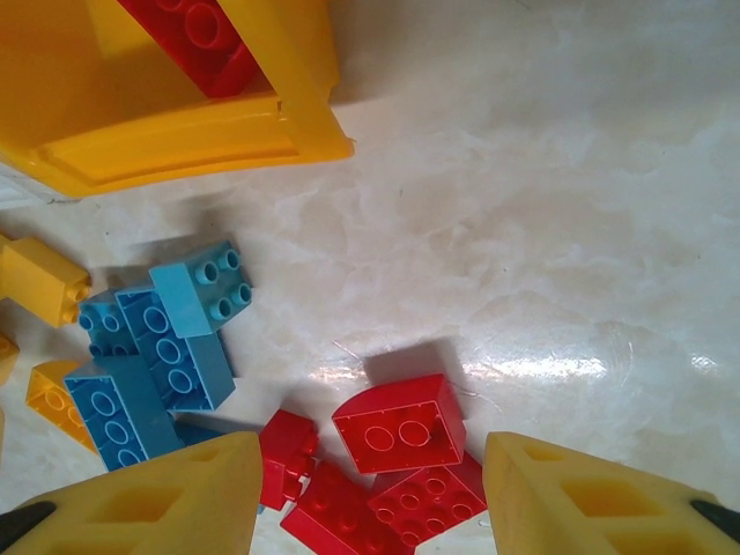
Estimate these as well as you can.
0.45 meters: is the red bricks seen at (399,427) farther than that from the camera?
no
